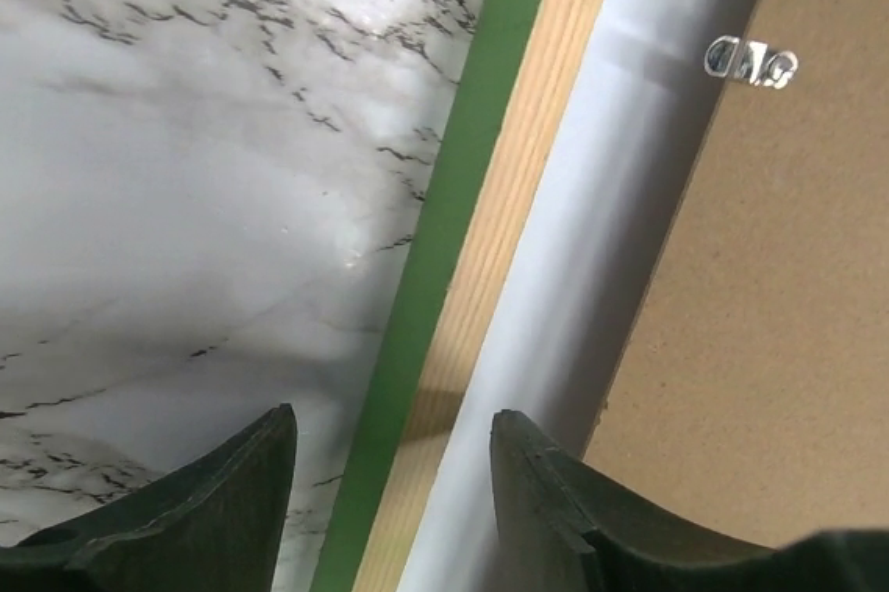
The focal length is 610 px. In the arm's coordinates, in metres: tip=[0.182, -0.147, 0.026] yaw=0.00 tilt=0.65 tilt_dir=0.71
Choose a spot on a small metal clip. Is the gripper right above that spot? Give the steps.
Small metal clip: pixel (733, 58)
Spot straight below the gripper: (396, 425)
Offset right in the image ≈ 0.107 m
Offset up in the image ≈ 0.079 m
Image right, in the arm's axes = (cos(yaw), sin(yaw)) = (cos(0.00), sin(0.00)) = (1.000, 0.000)
Image up, in the arm's axes = (-sin(yaw), cos(yaw)) = (0.000, 1.000)
Move = offset right × image right + offset up × image up = 0.107 × (1.000, 0.000) + 0.079 × (0.000, 1.000) = (0.107, 0.079) m
New position = tip + move = (0.182, -0.147) + (0.107, 0.079) = (0.289, -0.068) m
Distance to move = √(0.107² + 0.079²) = 0.133 m
Lined up (within 0.02 m)? 0.133 ≥ 0.02, so no
